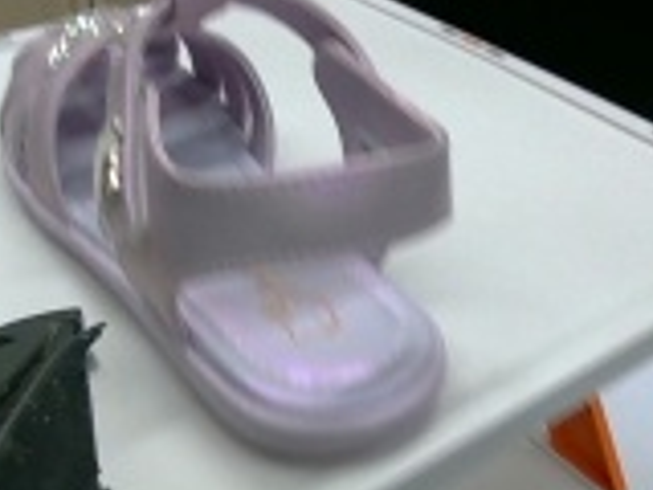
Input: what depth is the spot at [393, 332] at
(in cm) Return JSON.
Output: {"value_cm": 19.6}
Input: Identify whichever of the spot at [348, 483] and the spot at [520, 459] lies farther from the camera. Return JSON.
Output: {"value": "spot at [520, 459]"}
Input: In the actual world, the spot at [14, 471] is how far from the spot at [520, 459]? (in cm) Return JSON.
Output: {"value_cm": 35.0}
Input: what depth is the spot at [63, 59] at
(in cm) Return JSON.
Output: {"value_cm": 23.6}
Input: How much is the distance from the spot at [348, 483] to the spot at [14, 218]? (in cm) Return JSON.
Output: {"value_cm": 13.4}
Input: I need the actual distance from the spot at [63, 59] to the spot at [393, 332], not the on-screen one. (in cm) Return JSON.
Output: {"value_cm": 11.4}
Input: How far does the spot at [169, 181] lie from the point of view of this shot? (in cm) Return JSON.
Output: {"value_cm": 17.2}
